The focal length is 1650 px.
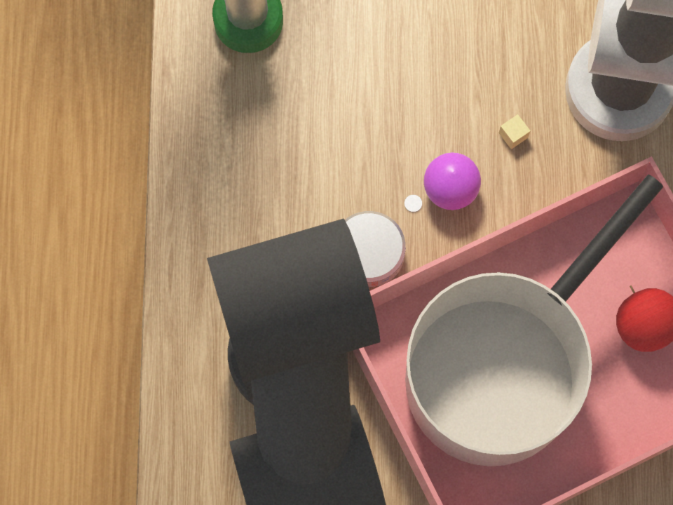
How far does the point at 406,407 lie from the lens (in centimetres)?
188.2

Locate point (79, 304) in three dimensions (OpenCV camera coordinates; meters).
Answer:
(-0.418, 0.085, 2.682)

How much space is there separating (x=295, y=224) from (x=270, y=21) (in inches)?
9.74

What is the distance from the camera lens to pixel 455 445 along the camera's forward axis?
177.4 centimetres

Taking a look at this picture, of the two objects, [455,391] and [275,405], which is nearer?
[275,405]

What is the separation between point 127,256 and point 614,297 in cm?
103.2

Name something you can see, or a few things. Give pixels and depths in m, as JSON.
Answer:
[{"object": "ball", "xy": [452, 181], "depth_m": 1.887}, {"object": "cube", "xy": [514, 131], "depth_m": 1.944}]

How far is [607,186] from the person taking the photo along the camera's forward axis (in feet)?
6.215

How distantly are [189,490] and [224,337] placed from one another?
0.181 m

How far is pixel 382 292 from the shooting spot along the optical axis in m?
1.856

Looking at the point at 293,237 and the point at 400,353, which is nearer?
the point at 293,237

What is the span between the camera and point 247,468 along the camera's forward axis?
4.462 ft

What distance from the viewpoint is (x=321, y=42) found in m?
2.001

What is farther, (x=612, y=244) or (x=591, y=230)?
(x=591, y=230)

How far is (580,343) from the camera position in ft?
5.933

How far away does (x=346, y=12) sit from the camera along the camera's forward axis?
2011 millimetres

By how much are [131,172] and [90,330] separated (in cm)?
27.5

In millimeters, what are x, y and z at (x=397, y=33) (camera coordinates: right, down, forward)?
(74, -267, 2004)
